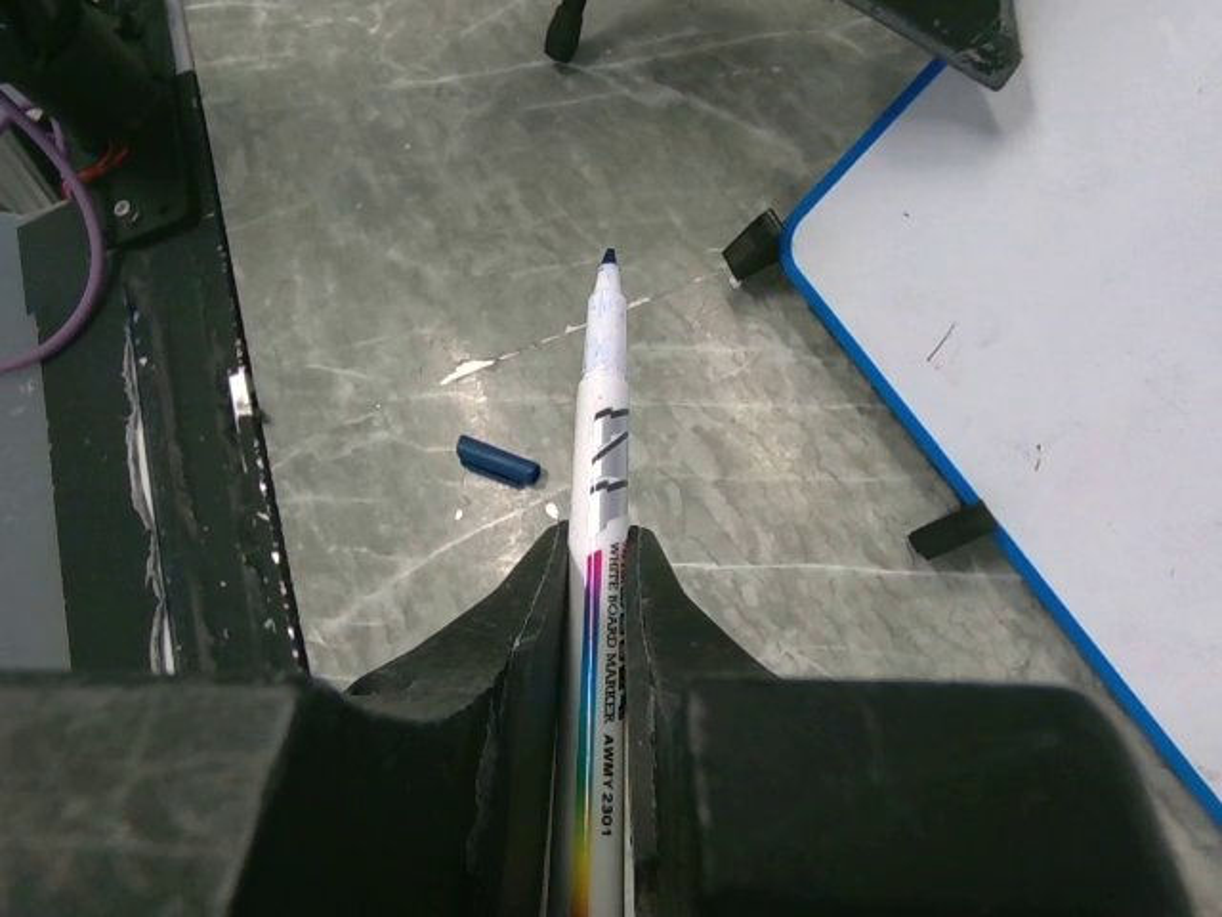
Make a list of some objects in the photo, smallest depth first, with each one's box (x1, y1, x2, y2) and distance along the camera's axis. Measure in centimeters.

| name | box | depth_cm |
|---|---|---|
| whiteboard with blue edge | [783, 0, 1222, 825] | 26.9 |
| blue marker cap | [456, 436, 542, 487] | 35.4 |

